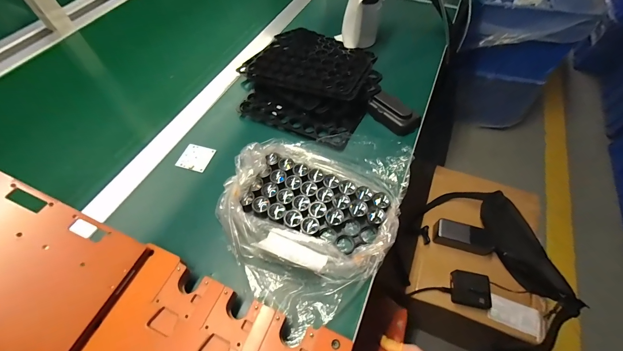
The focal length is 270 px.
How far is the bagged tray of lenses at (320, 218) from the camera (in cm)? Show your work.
Opposite edges: (224, 185), (397, 231)
Physical span ≈ 22.7 cm
Apparent span = √((397 − 224)² + (231 − 185)²) = 179 px
Distance = focal length × physical span / apparent span = 270 × 22.7 / 179 = 34.2 cm
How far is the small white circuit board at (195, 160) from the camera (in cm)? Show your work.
Opposite edges: (174, 165), (216, 150)
Physical span ≈ 6.8 cm
Apparent span = √((216 − 174)² + (165 − 150)²) = 45 px
Distance = focal length × physical span / apparent span = 270 × 6.8 / 45 = 40.8 cm
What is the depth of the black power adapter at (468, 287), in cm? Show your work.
Opposite edges: (450, 290), (490, 290)
Physical span ≈ 9.5 cm
Apparent span = 490 − 450 = 40 px
Distance = focal length × physical span / apparent span = 270 × 9.5 / 40 = 64.1 cm
